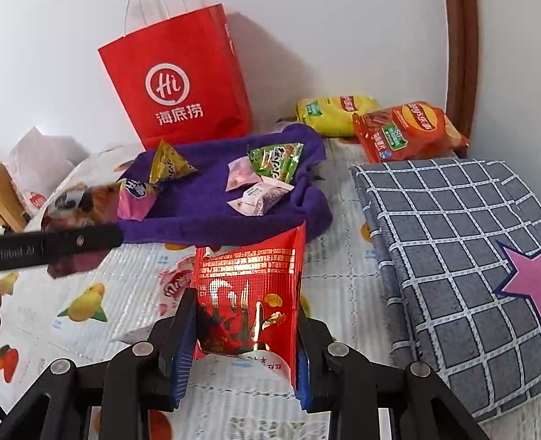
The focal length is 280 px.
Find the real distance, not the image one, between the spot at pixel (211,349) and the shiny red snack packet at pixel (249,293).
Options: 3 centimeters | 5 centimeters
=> 3 centimeters
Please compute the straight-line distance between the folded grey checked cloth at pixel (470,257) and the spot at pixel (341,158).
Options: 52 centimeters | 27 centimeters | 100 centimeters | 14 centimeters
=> 27 centimeters
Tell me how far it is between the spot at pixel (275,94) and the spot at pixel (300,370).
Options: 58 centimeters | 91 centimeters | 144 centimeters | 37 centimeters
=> 58 centimeters
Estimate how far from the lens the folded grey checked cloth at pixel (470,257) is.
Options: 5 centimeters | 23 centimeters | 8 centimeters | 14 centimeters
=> 23 centimeters
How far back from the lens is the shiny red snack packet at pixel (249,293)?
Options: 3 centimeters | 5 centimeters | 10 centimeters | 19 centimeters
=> 10 centimeters
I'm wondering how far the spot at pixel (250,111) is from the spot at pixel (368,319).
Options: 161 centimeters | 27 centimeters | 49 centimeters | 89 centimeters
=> 49 centimeters
